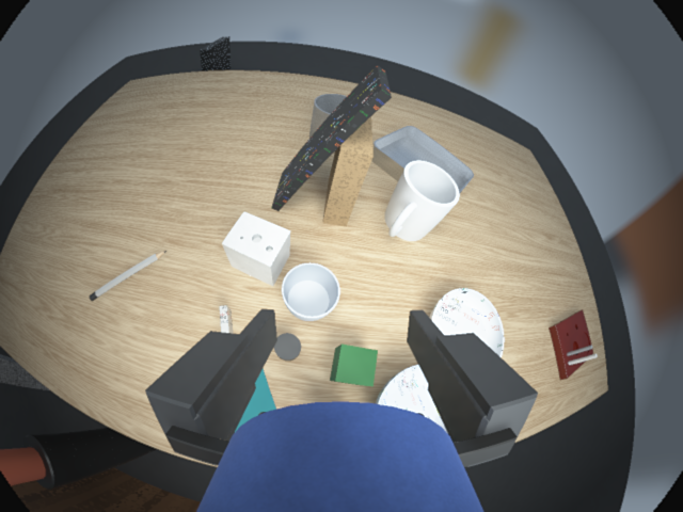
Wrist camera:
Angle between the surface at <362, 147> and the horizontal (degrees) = 1
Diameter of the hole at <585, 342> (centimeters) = 5.0
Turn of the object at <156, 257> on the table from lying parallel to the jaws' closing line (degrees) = 37
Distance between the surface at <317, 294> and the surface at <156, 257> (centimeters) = 22.6
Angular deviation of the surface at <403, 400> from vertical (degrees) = 90
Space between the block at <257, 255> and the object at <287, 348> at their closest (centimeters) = 6.4
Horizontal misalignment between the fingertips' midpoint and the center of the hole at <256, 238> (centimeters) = 13.2
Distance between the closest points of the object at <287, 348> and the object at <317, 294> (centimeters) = 1.9
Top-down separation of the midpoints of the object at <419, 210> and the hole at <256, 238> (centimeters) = 23.2
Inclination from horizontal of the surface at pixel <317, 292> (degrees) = 0
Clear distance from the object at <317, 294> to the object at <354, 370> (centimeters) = 3.5
